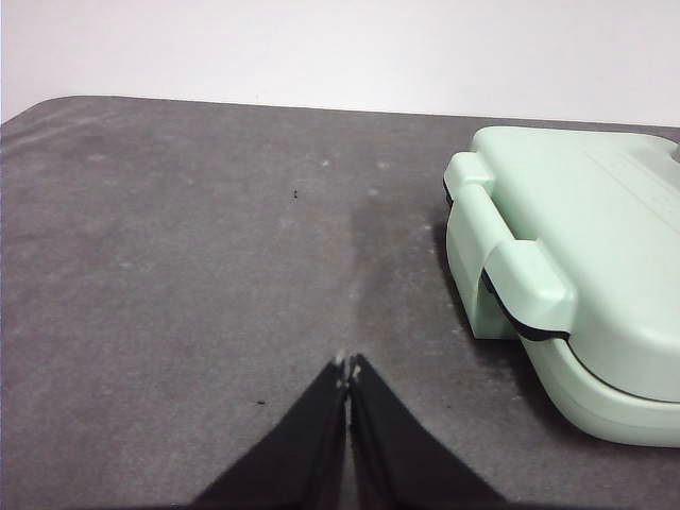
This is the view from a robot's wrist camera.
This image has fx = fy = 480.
Compared with the flat griddle cover at <574, 235>, pixel <168, 269> is farther from the lens by 98 mm.
Relative to the camera, pixel <505, 430> sits at a depth of 250 mm.
Between pixel <471, 363> and pixel <63, 84>, the one that lies farther from the camera is pixel <63, 84>.
The segment joining pixel <397, 189> and the flat griddle cover at <574, 235> has a length of 250 mm.
In camera coordinates, pixel <36, 360> has a depth of 269 mm.
As far as I can tell, pixel <397, 189> is 482 mm from the camera.
The picture puts pixel <282, 302> at a depth of 324 mm.
Pixel <63, 84> and pixel <505, 430> sit about 702 mm from each other.
